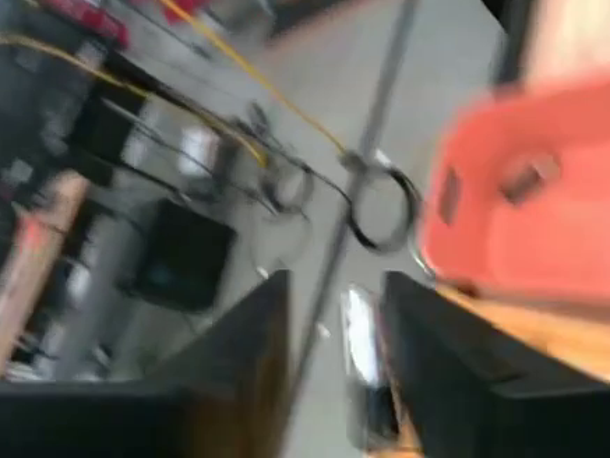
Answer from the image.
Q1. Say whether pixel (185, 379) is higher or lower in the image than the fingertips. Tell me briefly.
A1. Pixel (185, 379) is lower in the image.

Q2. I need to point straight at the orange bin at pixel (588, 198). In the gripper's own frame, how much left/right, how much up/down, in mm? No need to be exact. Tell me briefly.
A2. Shift 197 mm right and 48 mm down.

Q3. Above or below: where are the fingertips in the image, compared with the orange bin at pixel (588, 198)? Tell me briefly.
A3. In the image, the fingertips are below the orange bin at pixel (588, 198).

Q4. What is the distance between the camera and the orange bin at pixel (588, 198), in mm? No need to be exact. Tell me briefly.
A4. It's about 329 mm away.

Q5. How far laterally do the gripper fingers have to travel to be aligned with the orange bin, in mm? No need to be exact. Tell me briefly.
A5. About 197 mm right, I think.

